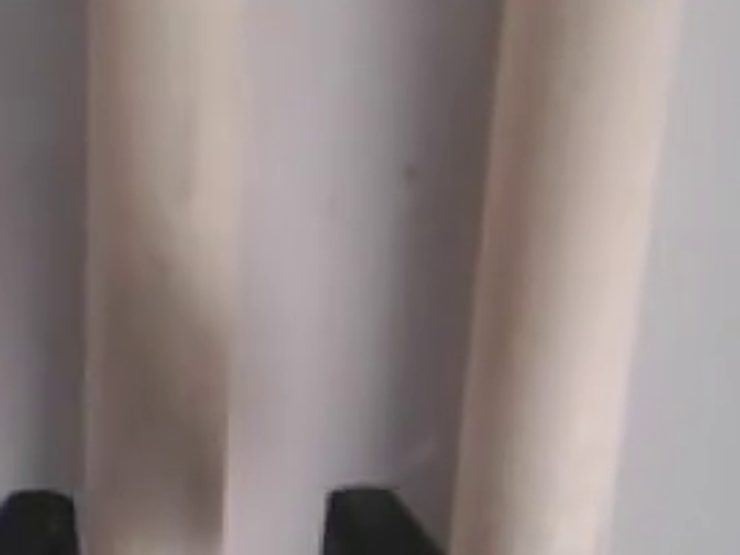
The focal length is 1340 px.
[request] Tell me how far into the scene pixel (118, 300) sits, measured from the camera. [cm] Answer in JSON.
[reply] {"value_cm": 12}
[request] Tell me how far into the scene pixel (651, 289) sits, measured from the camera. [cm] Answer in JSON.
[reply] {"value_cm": 13}
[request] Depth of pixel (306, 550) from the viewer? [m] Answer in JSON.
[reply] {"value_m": 0.14}
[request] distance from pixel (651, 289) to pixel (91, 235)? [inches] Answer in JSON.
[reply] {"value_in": 2}
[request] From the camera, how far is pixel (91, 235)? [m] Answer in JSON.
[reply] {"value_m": 0.13}
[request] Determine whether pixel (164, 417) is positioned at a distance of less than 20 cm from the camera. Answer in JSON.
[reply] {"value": true}
